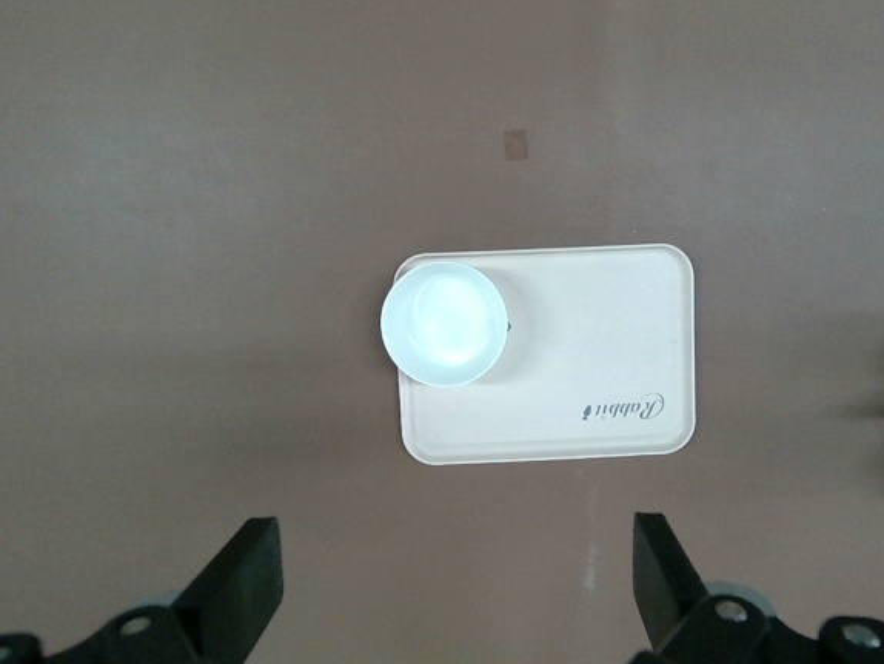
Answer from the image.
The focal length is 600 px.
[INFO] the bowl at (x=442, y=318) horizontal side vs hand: Left.
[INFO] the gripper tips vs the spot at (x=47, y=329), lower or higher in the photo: Lower.
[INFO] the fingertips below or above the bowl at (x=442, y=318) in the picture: Below.
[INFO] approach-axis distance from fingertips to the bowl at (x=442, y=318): 43.4 centimetres.
